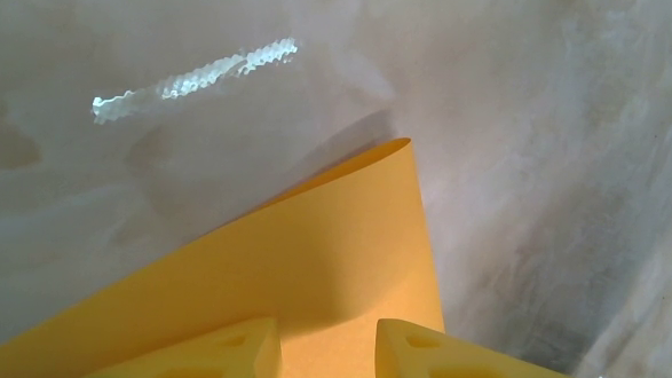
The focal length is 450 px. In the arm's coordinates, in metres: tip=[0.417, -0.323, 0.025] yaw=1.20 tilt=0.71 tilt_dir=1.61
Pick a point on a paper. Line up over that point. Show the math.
Paper: pixel (331, 259)
Spot straight below the gripper: (308, 326)
Error right in the image ≈ 0.006 m
Error up in the image ≈ 0.014 m
Image right, in the arm's axes = (cos(yaw), sin(yaw)) = (cos(1.20), sin(1.20)) = (0.362, 0.932)
Image up, in the arm's axes = (-sin(yaw), cos(yaw)) = (-0.932, 0.362)
Move = error right × image right + error up × image up = 0.006 × (0.362, 0.932) + 0.014 × (-0.932, 0.362) = (-0.011, 0.011) m
Goal = tip + move = (0.417, -0.323) + (-0.011, 0.011) = (0.406, -0.312) m
Distance to move = √((-0.011)² + 0.011²) = 0.016 m
Already lined up (within 0.02 m)? 0.016 < 0.02, so yes
